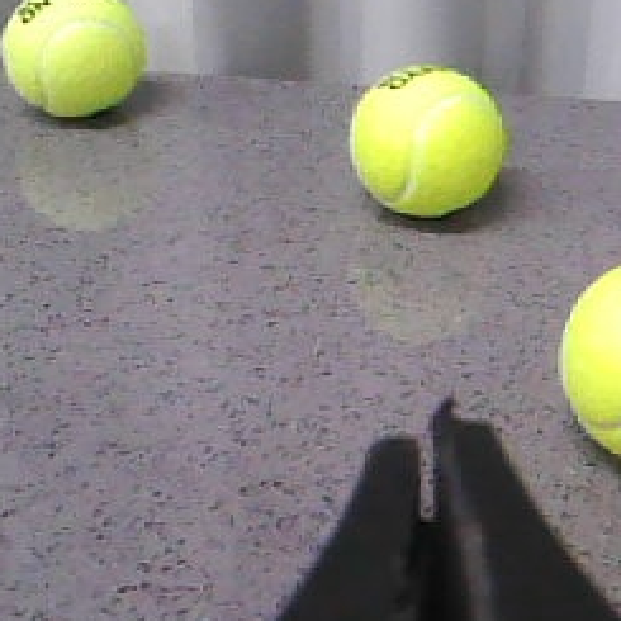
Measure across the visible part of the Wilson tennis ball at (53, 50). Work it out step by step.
Real size ~ 6.9 cm
Endpoints: (1, 50), (145, 50)
Size in the image = 145 - 1 = 144 px
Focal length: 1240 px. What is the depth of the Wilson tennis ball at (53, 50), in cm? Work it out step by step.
Depth = focal length * real size / size in the image = 1240 * 6.9 / 144 = 59.4 cm
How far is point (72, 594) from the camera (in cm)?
34.8
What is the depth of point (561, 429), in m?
0.421
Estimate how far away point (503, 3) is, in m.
0.707
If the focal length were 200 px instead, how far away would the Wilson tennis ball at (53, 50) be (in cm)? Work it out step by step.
Depth = focal length * real size / size in the image = 200 * 6.9 / 144 = 9.6 cm
